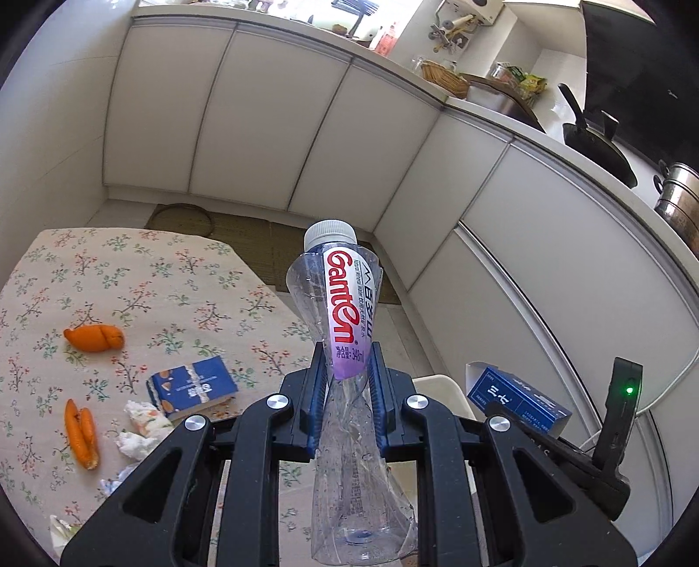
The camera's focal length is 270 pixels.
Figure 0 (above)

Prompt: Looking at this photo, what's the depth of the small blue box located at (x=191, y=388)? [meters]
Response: 0.251 metres.

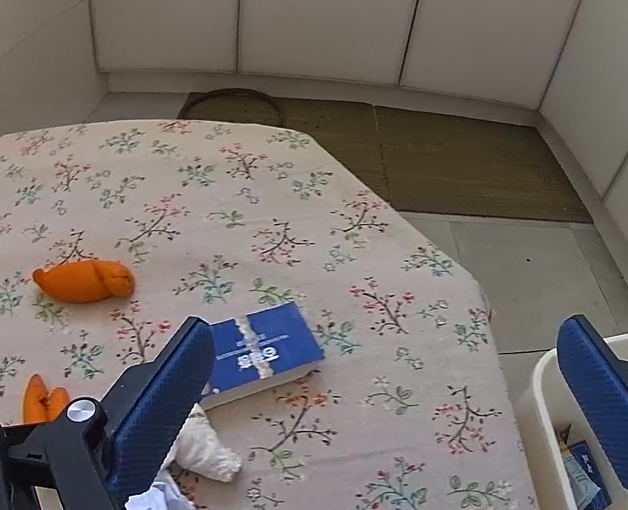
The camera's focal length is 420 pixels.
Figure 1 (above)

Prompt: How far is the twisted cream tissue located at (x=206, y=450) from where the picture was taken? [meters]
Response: 0.238 metres.

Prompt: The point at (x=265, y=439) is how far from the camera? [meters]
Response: 0.268 metres.

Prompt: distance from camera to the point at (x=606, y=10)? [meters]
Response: 0.646 metres.

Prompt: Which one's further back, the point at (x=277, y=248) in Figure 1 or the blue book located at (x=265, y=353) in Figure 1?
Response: The point at (x=277, y=248) in Figure 1.

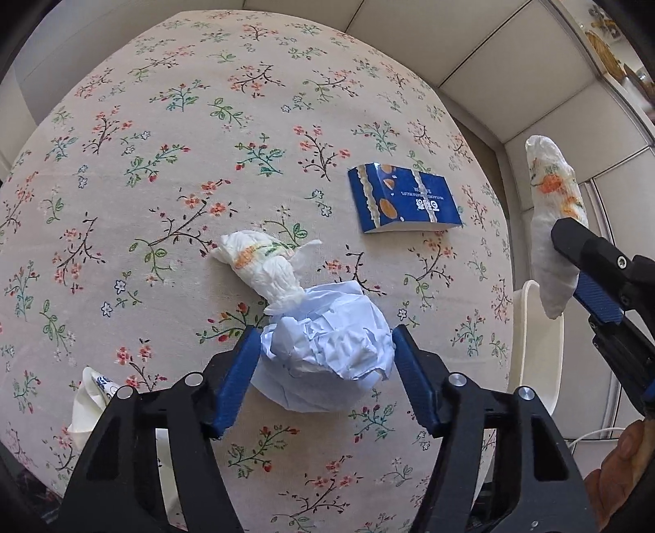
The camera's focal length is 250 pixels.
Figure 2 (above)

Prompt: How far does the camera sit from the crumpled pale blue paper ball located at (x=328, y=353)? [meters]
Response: 0.102 metres.

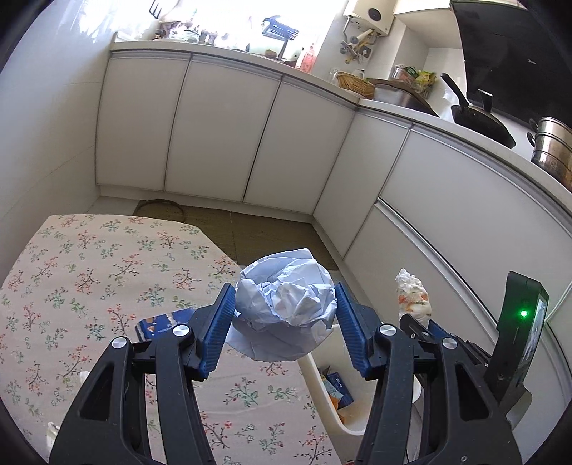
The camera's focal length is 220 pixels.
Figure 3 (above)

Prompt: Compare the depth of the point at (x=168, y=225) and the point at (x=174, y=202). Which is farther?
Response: The point at (x=174, y=202).

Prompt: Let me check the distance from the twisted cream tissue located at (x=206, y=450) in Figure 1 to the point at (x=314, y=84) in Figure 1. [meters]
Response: 0.937 metres.

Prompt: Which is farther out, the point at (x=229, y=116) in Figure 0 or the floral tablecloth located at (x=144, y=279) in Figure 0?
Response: The point at (x=229, y=116) in Figure 0.

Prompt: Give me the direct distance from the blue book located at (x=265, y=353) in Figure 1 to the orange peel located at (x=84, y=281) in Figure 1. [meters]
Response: 0.164 metres.

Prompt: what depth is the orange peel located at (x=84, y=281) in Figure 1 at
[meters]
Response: 0.314 metres.

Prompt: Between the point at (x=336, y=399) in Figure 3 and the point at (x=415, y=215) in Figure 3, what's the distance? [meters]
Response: 0.588 metres.

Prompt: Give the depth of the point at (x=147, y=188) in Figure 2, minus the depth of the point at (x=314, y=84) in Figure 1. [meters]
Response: -0.861 metres.

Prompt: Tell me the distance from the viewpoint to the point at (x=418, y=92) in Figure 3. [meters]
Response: 1.030 metres.

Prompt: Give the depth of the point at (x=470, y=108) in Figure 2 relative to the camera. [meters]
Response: 0.738 metres.

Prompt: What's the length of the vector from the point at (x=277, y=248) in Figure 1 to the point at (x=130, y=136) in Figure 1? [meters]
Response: 0.234 metres.

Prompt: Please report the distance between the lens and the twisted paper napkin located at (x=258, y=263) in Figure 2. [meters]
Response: 0.132 metres.

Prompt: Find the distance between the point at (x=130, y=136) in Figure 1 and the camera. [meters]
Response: 0.449 metres.

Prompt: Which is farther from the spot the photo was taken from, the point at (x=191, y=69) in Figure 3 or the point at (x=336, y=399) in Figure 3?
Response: The point at (x=191, y=69) in Figure 3.

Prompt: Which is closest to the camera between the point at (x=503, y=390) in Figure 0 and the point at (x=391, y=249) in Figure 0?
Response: The point at (x=503, y=390) in Figure 0.

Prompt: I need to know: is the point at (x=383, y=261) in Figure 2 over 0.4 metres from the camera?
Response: No.

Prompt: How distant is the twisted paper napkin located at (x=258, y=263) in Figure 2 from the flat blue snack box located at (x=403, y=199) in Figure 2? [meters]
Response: 0.127 metres.

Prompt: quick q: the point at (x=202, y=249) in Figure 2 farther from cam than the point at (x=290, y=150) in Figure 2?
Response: No.

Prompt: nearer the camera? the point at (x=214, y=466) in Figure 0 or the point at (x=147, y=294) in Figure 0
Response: The point at (x=214, y=466) in Figure 0.

